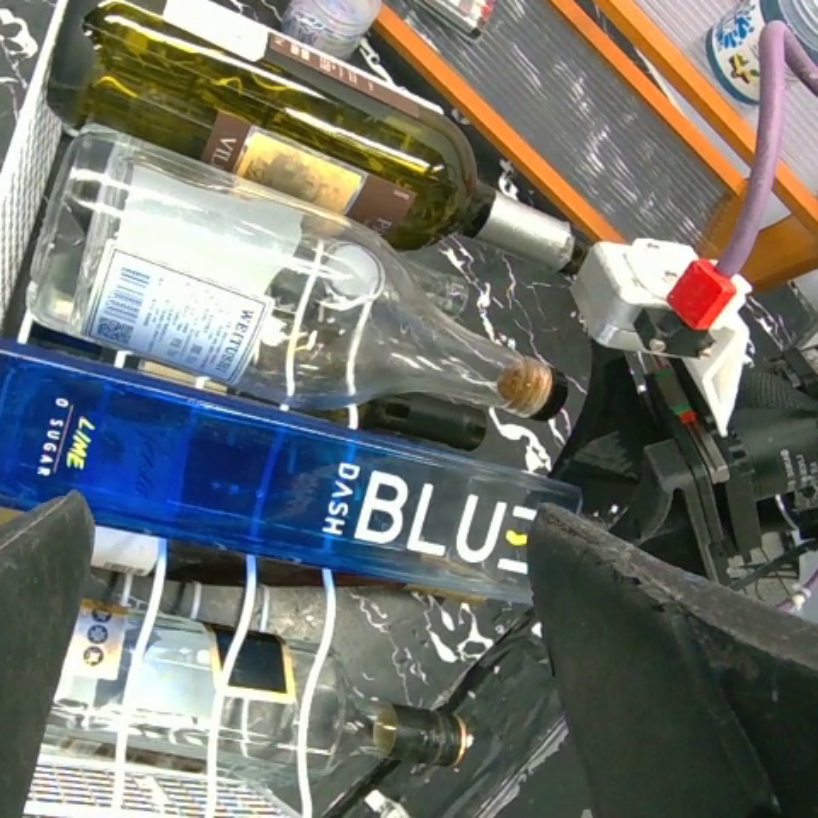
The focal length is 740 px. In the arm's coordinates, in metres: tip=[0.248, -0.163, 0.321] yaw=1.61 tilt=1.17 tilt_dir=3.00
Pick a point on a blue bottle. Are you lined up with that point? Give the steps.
Blue bottle: pixel (237, 469)
Where the gripper would land if lowered vertically: (115, 564)
Error right in the image ≈ 0.028 m
Error up in the image ≈ 0.032 m
Image right, in the arm's axes = (cos(yaw), sin(yaw)) = (cos(1.61), sin(1.61)) = (-0.039, 0.999)
Image up, in the arm's axes = (-sin(yaw), cos(yaw)) = (-0.999, -0.039)
Move = error right × image right + error up × image up = 0.028 × (-0.039, 0.999) + 0.032 × (-0.999, -0.039) = (-0.033, 0.027) m
Target = tip + move = (0.248, -0.163) + (-0.033, 0.027) = (0.215, -0.136) m
Distance to move = √((-0.033)² + 0.027²) = 0.043 m
Lined up (within 0.02 m)? 0.043 ≥ 0.02, so no
